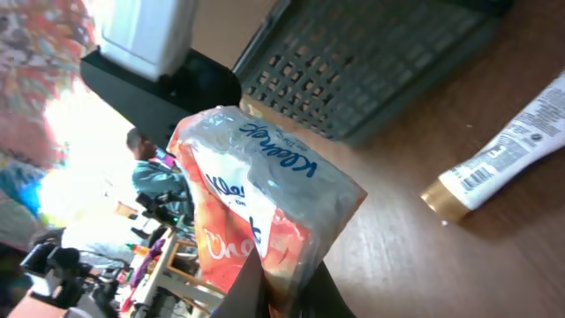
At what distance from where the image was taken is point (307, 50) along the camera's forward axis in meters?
0.454

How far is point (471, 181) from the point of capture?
0.283 m

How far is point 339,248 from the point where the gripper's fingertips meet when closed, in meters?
0.390

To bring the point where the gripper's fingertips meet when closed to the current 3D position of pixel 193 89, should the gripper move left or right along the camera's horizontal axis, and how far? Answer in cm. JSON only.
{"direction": "left", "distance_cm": 8.1}

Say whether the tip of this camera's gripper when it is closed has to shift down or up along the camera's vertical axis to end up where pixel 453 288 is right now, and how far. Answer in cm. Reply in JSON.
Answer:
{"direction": "down", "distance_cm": 9.6}

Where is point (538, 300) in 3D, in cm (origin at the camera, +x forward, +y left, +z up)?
(22.8, -20.7, -11.4)

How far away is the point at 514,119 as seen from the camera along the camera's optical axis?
0.281m

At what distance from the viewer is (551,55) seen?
1.101ft

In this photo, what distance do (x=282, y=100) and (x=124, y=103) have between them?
0.312 meters

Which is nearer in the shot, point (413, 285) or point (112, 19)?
point (112, 19)

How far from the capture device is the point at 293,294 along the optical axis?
0.075 m

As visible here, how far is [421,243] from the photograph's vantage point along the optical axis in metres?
0.341

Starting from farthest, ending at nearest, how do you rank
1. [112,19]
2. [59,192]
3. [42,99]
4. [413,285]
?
1. [59,192]
2. [42,99]
3. [413,285]
4. [112,19]

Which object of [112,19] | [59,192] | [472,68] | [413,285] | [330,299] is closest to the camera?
[330,299]

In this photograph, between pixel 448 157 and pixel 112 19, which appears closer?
pixel 112 19

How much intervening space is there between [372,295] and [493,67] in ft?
1.158

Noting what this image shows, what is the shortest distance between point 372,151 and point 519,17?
0.285 meters

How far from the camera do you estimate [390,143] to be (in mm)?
497

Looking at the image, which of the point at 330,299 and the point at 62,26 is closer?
the point at 330,299

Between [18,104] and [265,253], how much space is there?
4.336m

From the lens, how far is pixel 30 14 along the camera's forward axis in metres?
2.787

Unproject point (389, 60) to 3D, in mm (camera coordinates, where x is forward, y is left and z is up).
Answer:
(464, -179, 158)

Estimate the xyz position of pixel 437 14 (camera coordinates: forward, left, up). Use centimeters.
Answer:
(41.7, -23.2, 21.0)

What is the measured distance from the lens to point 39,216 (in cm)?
365.3

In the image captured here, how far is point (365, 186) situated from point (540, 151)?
25.6 cm

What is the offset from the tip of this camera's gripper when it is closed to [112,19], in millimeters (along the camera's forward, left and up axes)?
(115, 124, 137)

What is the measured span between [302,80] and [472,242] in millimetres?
334
